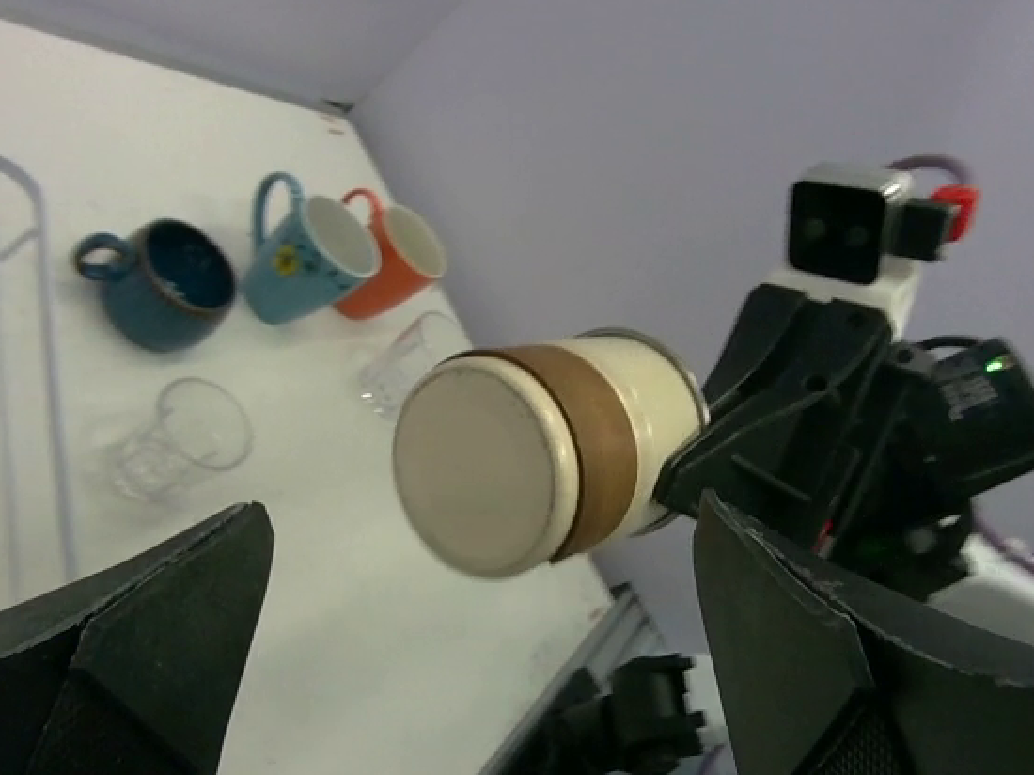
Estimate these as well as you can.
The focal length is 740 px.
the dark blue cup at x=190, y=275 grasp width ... 91 mm.
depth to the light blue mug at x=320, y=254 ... 577 mm.
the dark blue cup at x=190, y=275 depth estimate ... 551 mm.
